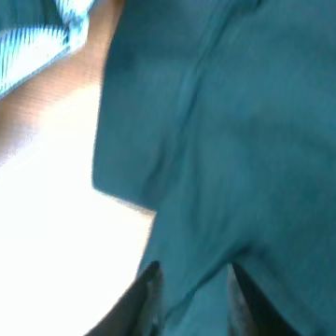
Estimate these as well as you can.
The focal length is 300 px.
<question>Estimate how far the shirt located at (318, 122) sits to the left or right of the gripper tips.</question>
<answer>From here, 10.4cm to the right.</answer>
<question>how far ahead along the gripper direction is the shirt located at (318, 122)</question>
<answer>Looks like 17.9cm.</answer>
